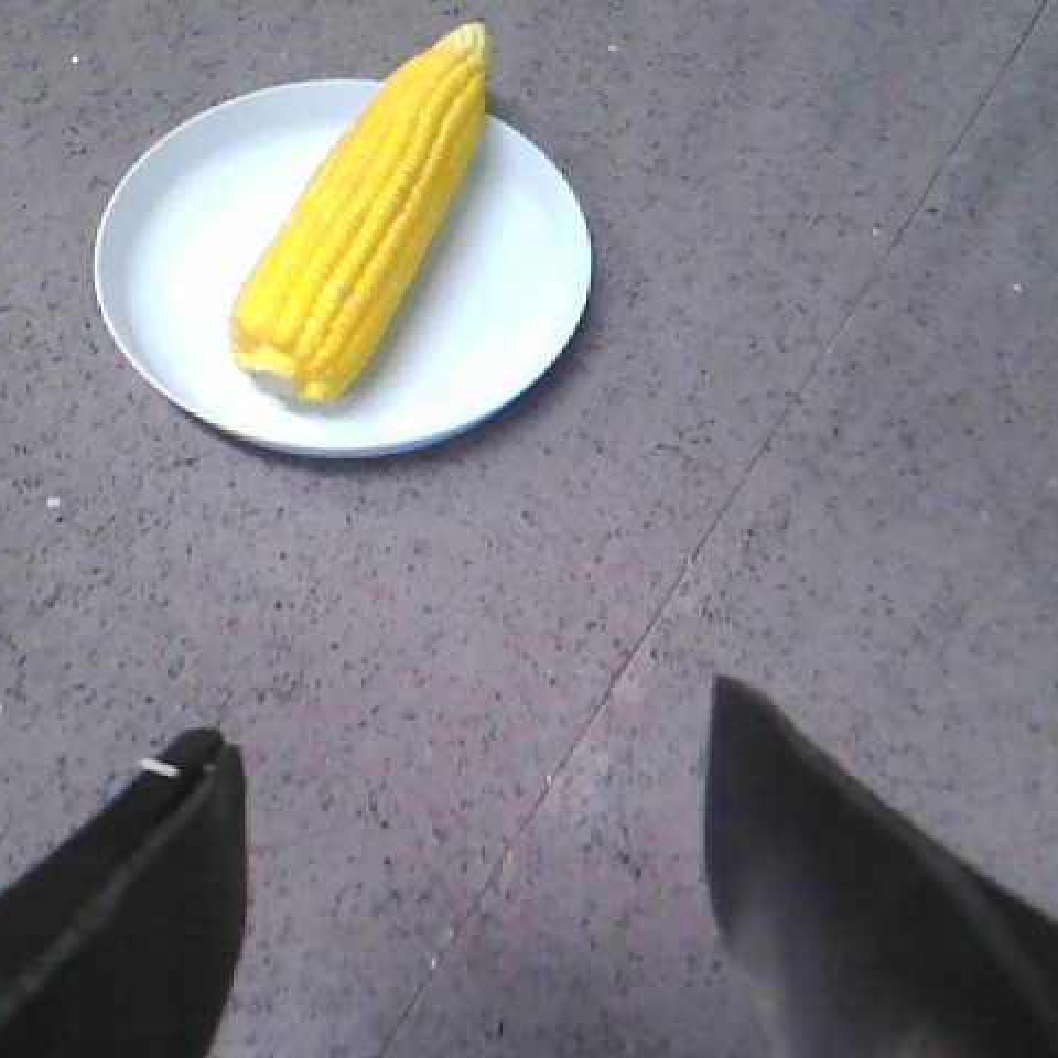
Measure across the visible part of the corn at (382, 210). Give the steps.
Real size ≈ 4.6 cm
Edges: (318, 170), (430, 240)
Size in pixels = √((430 − 318)² + (240 − 170)²) = 132 px
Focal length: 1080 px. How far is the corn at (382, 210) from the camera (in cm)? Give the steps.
Distance = focal length × real size ÷ size in pixels = 1080 × 4.6 ÷ 132 = 37.6 cm
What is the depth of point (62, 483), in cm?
37.5
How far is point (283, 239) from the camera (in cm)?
37.3
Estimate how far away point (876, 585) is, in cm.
37.2
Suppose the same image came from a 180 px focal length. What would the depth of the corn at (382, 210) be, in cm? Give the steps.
Distance = focal length × real size ÷ size in pixels = 180 × 4.6 ÷ 132 = 6.3 cm
